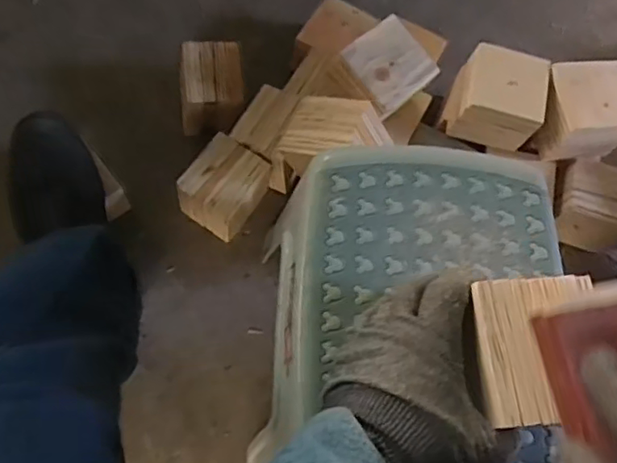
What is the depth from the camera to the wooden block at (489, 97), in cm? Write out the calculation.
Edge pixels: (450, 90), (545, 117)
Actual size across the view: about 12.8 cm
Size in pixels = sqrt((545 - 450)^2 + (117 - 90)^2) = 99 px
Focal length: about 590 px
Distance from the camera = focal length * actual size / size in pixels = 590 * 12.8 / 99 = 76.3 cm
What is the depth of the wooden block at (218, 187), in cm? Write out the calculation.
Edge pixels: (248, 149), (198, 223)
Actual size across the view: about 12.0 cm
Size in pixels = sqrt((248 - 198)^2 + (223 - 149)^2) = 89 px
Distance from the camera = focal length * actual size / size in pixels = 590 * 12.0 / 89 = 79.6 cm
